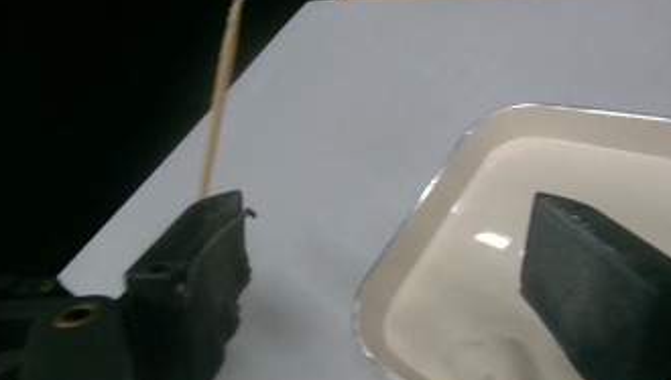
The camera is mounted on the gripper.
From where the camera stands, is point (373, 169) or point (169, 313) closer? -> Point (169, 313).
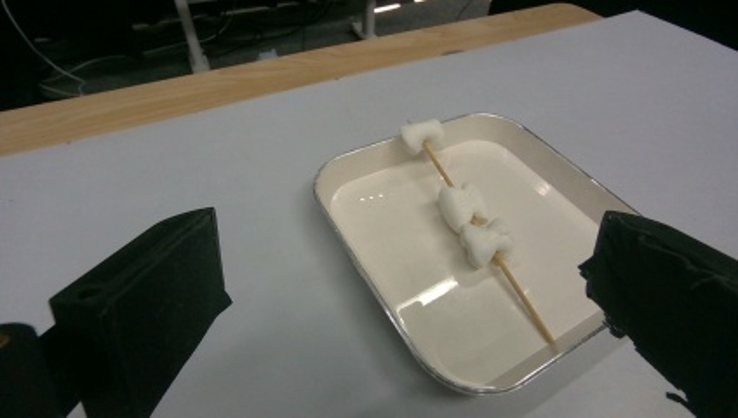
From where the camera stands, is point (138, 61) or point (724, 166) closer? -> Point (724, 166).
